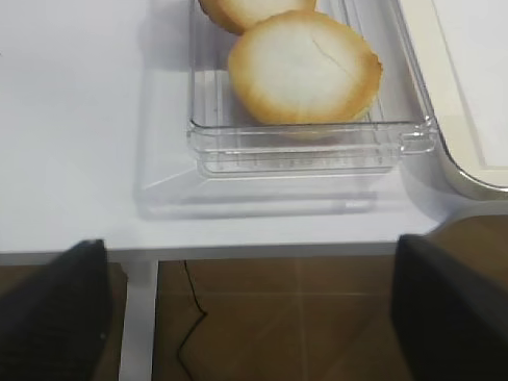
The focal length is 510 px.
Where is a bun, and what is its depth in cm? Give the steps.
Pixel: (302, 69)
Edge pixels: (229, 69), (380, 65)
Size in pixels = sqrt((380 - 229)^2 + (69 - 65)^2) = 151 px
True size: about 9.6 cm
Distance from the camera = focal length * true size / size in pixels = 510 * 9.6 / 151 = 32.4 cm
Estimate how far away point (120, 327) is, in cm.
110.3
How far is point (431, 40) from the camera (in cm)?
38.3
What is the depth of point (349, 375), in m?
1.067
